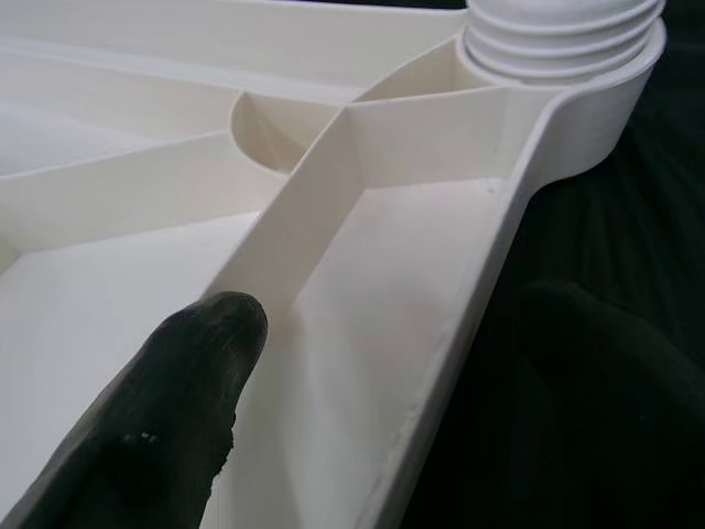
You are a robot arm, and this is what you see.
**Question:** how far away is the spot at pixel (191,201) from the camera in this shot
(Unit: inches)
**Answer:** ~6.7 inches

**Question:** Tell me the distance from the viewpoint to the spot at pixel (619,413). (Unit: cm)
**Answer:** ~6.7 centimetres

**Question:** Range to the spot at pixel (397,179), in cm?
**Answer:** ~16.8 centimetres

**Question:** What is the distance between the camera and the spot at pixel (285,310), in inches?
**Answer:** ~5.5 inches

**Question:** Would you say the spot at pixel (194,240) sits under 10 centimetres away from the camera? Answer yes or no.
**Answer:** no

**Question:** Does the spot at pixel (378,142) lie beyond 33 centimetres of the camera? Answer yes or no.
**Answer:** no

